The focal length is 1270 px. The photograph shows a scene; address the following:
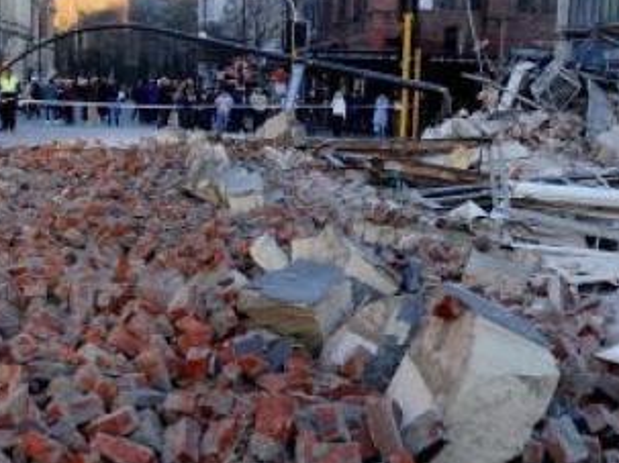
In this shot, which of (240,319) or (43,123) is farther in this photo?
(43,123)

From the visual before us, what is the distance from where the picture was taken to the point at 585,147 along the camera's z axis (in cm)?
2590

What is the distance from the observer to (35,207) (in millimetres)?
13105

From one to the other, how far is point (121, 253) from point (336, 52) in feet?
164

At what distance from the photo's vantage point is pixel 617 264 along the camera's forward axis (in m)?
11.2

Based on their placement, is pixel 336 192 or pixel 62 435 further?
pixel 336 192

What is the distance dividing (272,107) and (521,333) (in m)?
37.8

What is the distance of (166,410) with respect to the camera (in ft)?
17.8

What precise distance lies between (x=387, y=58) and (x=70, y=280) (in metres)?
46.5

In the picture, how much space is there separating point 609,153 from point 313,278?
1529 centimetres

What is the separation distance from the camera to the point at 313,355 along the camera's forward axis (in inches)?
253

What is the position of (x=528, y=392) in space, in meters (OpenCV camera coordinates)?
(0.91, 0.67, 5.31)

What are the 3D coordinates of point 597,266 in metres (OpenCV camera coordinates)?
(2.54, 0.31, 11.27)

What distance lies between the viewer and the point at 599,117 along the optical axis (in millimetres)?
30352

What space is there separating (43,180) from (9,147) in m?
9.06

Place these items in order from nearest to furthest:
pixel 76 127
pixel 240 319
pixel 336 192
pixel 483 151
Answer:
pixel 240 319 → pixel 336 192 → pixel 483 151 → pixel 76 127

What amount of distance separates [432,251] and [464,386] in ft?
17.7

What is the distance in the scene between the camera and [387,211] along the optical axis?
12726mm

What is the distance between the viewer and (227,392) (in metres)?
5.72

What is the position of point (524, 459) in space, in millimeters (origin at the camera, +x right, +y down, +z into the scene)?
(892, 952, 5297)

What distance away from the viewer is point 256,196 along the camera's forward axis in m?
12.4

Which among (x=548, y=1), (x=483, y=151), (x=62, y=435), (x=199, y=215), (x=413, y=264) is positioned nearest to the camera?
(x=62, y=435)

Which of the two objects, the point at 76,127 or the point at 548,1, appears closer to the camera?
the point at 76,127
